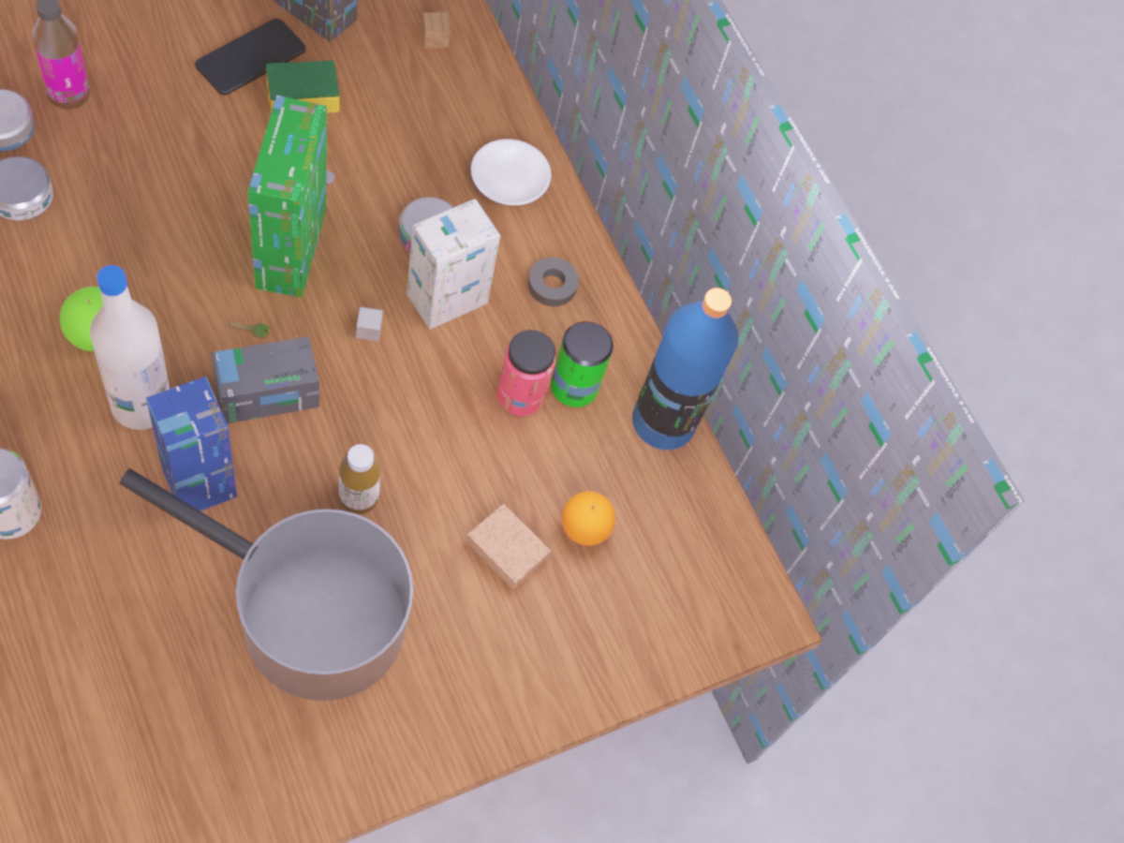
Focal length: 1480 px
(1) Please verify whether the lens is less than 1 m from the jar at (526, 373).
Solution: no
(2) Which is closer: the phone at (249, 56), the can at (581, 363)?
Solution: The can.
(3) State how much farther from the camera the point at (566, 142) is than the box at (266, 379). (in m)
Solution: by 0.59 m
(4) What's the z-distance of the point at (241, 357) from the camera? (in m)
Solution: It's roughly 1.86 m from the lens.
